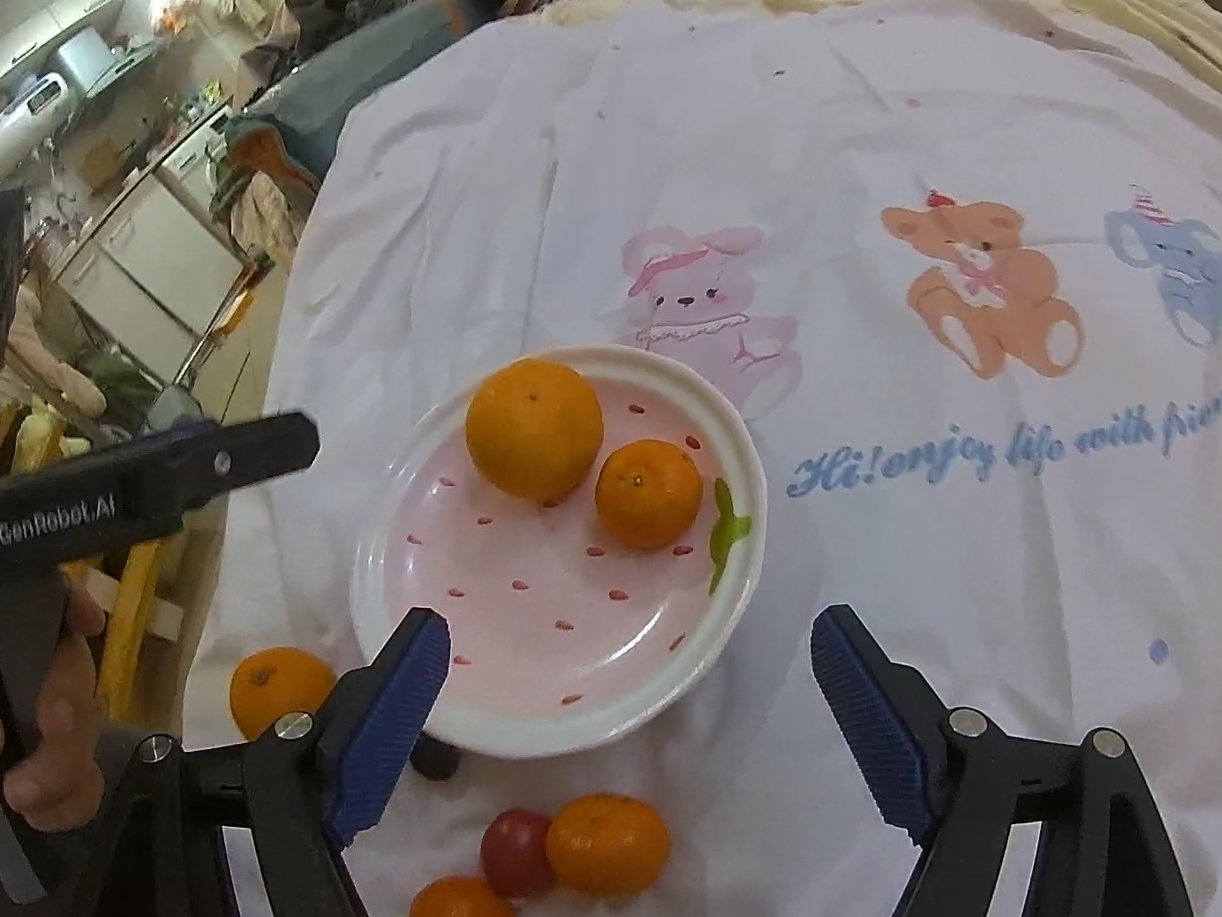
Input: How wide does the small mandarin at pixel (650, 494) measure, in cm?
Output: 4.4 cm wide.
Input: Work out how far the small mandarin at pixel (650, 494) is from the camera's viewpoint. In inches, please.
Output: That's 8.5 in.
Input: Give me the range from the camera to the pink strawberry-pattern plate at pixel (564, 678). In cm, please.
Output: Close to 21.4 cm.
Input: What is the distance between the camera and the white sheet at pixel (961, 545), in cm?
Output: Maybe 18.1 cm.
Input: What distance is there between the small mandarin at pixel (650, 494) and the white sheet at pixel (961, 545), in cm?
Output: They're about 12.7 cm apart.
